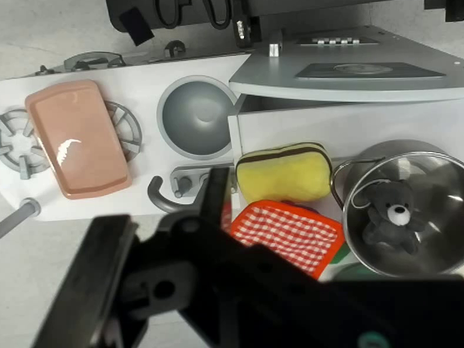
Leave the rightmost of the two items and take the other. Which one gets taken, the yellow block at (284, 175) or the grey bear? the yellow block
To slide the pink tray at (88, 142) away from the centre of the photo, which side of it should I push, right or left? right
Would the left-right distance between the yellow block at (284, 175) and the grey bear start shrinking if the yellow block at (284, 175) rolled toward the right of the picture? yes
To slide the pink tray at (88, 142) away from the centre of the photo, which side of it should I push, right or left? right
